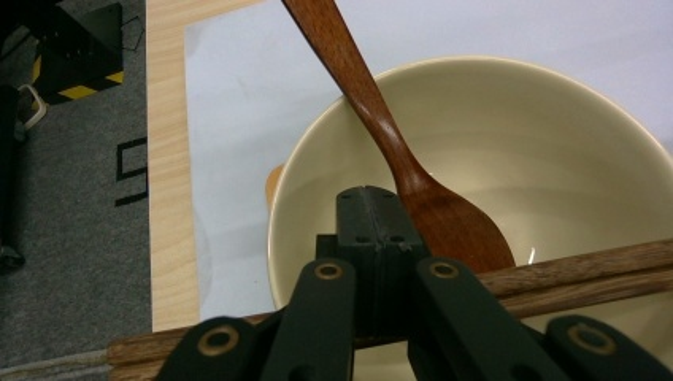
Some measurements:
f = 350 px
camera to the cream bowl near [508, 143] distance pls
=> About 135mm
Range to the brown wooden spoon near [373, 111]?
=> About 115mm
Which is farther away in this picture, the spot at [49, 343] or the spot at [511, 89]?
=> The spot at [49, 343]
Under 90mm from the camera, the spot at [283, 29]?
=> No
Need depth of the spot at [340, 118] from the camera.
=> About 122mm
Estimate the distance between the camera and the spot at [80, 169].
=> About 1030mm
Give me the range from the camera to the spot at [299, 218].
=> About 122mm
